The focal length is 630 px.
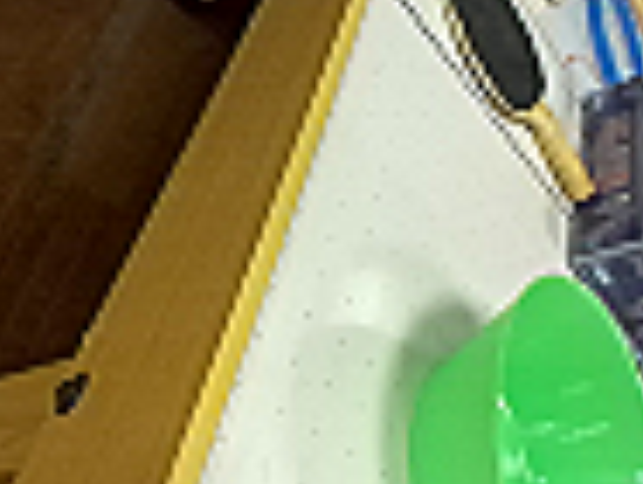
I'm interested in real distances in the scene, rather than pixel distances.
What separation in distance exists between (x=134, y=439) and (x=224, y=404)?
0.137 ft

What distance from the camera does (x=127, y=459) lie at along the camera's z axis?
9.66 inches

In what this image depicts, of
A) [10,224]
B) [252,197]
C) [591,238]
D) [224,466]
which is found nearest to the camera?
[224,466]

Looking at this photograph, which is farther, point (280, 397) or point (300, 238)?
point (300, 238)

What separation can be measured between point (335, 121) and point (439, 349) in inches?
6.04

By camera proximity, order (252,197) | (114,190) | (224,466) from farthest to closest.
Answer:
(114,190) > (252,197) > (224,466)

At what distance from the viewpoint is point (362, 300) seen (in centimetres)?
34.8

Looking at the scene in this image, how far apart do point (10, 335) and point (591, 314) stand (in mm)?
859

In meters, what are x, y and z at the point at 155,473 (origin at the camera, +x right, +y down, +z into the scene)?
(-0.061, 0.085, 0.227)

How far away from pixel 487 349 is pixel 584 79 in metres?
0.553

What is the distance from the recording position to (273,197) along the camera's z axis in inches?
11.77

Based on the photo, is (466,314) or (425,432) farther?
(466,314)

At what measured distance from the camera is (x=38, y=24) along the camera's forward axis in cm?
114.7

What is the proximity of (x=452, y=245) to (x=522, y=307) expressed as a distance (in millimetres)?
89

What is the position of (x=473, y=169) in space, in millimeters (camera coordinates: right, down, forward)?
(118, -56, 490)

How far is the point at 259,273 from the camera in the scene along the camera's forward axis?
275mm

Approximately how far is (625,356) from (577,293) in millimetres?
62

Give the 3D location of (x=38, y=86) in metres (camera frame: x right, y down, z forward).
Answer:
(-0.496, -0.272, 1.107)

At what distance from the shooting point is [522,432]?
0.414 metres

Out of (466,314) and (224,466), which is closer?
(224,466)

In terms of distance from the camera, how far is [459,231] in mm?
446

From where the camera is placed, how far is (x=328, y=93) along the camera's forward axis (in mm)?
351

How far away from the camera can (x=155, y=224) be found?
0.393 meters
